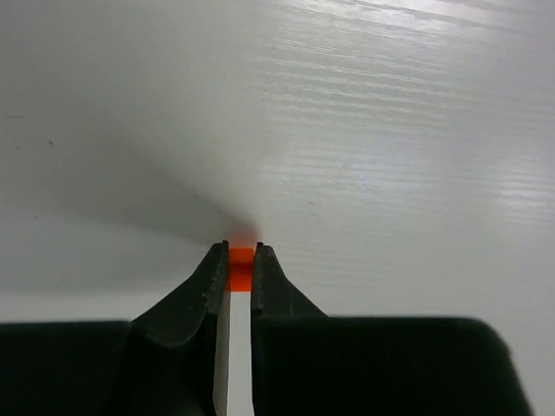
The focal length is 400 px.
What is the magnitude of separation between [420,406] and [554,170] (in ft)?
0.531

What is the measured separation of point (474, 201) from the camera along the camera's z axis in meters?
0.160

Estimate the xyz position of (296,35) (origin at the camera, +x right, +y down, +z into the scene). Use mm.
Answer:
(5, -49, 113)

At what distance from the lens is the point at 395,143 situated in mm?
139

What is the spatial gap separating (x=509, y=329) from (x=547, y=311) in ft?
0.067

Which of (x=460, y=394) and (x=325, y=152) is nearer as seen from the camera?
(x=460, y=394)

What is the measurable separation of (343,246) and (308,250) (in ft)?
0.048

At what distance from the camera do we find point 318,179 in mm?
142

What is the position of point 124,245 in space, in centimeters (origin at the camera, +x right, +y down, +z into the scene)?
(-5.7, 1.4, 14.6)

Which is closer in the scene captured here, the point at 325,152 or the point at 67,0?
the point at 67,0

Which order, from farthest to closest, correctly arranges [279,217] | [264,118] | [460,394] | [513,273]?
1. [513,273]
2. [279,217]
3. [264,118]
4. [460,394]

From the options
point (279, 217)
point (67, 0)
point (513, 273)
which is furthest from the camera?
point (513, 273)

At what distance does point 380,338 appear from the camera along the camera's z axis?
0.033m

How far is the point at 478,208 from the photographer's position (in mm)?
162

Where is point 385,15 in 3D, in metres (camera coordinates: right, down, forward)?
(0.031, -0.055, 0.114)

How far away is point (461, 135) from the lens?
0.463 ft

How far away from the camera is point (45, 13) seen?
99 millimetres

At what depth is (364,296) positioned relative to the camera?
18.3 centimetres

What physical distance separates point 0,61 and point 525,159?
176 millimetres

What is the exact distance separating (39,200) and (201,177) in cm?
5.5

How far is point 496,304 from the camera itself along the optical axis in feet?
0.660

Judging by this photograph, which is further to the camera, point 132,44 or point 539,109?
point 539,109

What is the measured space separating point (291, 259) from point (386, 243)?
4.0cm
